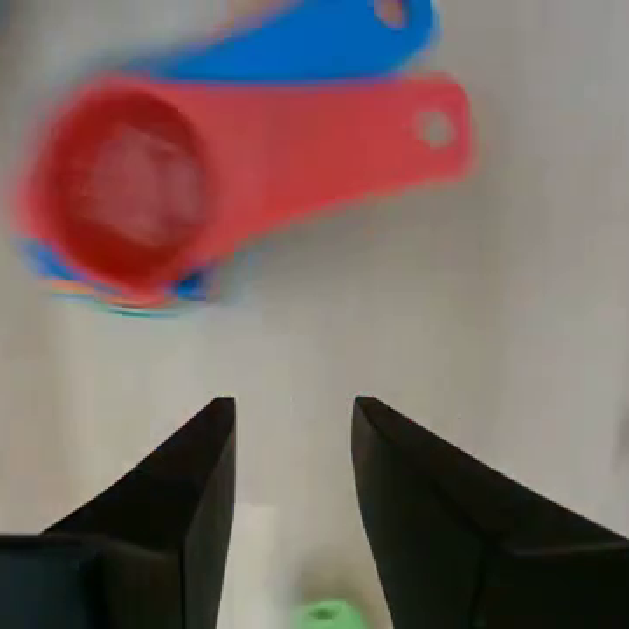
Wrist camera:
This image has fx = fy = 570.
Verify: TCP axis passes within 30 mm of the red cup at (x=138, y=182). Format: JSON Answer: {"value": false}
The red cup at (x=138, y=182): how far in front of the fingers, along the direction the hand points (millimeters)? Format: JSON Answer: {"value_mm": 99}
